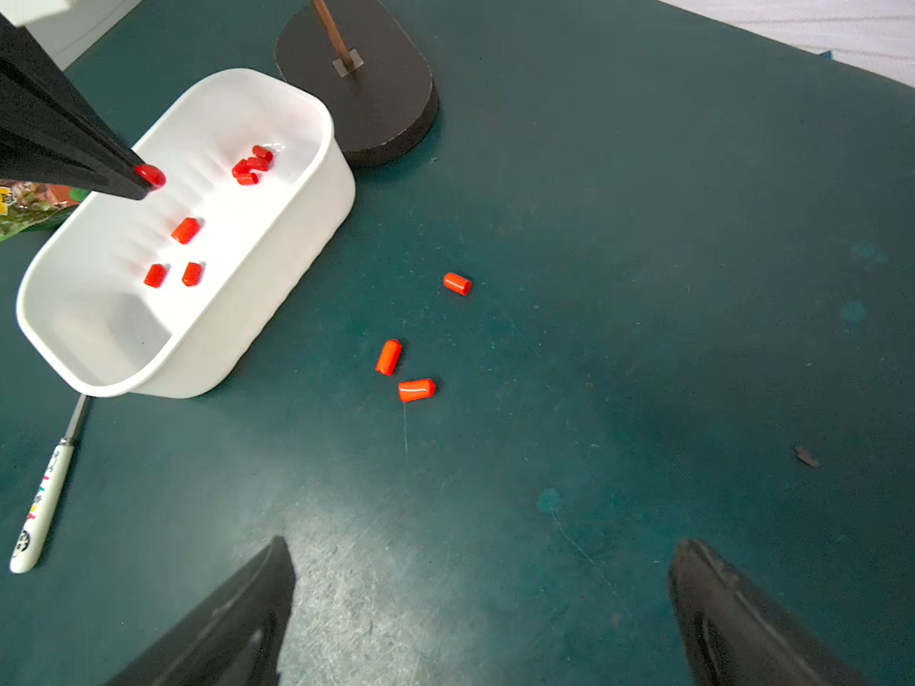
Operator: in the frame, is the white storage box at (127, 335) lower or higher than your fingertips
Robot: higher
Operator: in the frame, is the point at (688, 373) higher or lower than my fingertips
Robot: higher
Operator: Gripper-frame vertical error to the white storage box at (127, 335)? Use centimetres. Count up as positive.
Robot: -5.4
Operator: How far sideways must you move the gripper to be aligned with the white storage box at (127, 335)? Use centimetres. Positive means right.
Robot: -29.3
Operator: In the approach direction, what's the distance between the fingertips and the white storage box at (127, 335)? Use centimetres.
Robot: 23.4
